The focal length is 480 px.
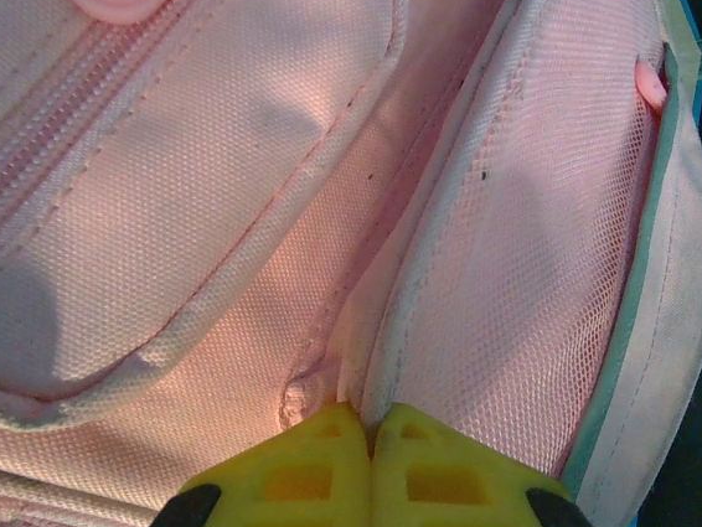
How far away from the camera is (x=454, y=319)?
0.11 m

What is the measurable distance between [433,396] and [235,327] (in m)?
0.05

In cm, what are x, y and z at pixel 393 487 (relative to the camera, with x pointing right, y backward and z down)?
(0.6, -6.3, 2.9)

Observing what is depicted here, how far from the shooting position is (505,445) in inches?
4.73

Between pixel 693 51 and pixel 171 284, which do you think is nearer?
pixel 171 284

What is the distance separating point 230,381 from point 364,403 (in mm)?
37

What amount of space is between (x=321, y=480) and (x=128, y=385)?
0.04 metres

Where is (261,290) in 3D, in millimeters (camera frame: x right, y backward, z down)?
(-21, -115, 6)

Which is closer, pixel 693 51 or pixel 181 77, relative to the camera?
pixel 181 77

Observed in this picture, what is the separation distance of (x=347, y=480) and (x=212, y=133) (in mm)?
70

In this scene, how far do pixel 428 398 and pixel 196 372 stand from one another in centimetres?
5.1

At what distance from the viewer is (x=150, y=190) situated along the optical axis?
9.3cm

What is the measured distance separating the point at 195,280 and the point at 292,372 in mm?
32

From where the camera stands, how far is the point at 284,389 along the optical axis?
114mm

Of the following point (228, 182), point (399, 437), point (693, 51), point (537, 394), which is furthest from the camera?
point (693, 51)

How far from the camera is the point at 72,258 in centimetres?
8.8

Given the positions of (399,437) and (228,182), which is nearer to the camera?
(399,437)

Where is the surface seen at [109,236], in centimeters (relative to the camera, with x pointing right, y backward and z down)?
(-4.5, -9.1, -0.5)

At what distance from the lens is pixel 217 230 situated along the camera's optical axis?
10.0cm

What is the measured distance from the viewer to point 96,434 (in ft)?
0.32

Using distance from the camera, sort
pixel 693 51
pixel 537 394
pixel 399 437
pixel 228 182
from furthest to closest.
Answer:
pixel 693 51 → pixel 537 394 → pixel 228 182 → pixel 399 437

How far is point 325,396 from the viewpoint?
0.11m

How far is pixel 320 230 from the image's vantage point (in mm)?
119
